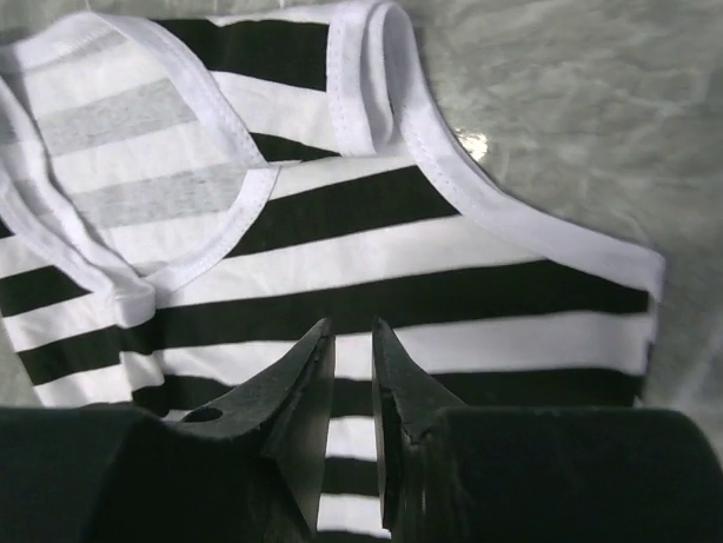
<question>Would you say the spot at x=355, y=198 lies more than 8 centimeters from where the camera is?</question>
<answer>yep</answer>
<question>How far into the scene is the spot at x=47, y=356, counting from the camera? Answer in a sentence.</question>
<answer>The depth is 24.5 centimeters.</answer>
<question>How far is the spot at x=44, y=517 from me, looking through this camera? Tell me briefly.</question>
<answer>Close to 3.0 centimeters.</answer>
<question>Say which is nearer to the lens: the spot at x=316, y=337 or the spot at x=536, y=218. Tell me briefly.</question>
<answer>The spot at x=316, y=337, I think.</answer>
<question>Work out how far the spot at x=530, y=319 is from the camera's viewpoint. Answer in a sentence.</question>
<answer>The spot at x=530, y=319 sits about 15.7 centimeters away.</answer>
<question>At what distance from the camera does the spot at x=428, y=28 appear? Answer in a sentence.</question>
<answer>That's 14.9 centimeters.</answer>
